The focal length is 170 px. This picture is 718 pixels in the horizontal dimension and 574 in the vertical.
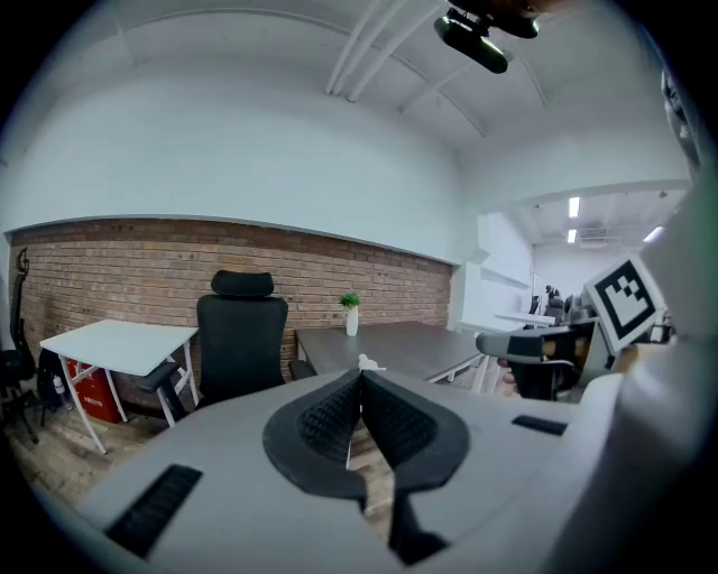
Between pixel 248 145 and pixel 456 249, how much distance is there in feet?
7.269

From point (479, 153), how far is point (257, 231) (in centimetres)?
299.9

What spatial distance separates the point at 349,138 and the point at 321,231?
88.9 cm

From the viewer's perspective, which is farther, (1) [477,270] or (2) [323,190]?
(1) [477,270]

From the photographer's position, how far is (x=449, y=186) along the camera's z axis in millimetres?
1821

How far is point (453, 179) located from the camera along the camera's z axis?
1891 millimetres

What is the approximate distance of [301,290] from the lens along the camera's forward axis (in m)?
1.158

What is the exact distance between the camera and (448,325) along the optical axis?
6.596 feet

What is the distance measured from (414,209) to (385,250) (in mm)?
507

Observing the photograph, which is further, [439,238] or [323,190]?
[439,238]

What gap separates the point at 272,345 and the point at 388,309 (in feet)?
3.351

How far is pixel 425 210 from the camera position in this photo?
5.161ft

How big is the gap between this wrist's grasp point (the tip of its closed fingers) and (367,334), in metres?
1.080

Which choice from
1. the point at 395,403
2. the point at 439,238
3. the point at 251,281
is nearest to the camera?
the point at 395,403

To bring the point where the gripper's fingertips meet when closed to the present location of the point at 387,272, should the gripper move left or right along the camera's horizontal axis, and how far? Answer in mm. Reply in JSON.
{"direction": "right", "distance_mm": 253}

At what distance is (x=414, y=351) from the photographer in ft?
2.868

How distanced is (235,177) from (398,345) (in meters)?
1.429

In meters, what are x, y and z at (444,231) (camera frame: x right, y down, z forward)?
(0.963, -0.625, 1.732)

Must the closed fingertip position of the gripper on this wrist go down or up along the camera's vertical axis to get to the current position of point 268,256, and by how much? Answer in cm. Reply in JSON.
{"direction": "up", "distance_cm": 26.0}

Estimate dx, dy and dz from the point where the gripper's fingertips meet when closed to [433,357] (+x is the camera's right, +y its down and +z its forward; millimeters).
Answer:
(379, 311, 692)

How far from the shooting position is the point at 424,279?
1.774m

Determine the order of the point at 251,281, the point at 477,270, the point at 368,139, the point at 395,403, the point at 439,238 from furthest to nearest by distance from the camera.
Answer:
1. the point at 477,270
2. the point at 439,238
3. the point at 368,139
4. the point at 251,281
5. the point at 395,403

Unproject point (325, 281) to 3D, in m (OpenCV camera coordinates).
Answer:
(-0.245, -0.038, 1.244)

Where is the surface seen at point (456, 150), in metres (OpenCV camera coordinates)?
(1.515, -2.133, 2.005)

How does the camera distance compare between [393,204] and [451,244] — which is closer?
[393,204]

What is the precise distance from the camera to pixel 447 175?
1.812 m

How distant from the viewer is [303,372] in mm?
616
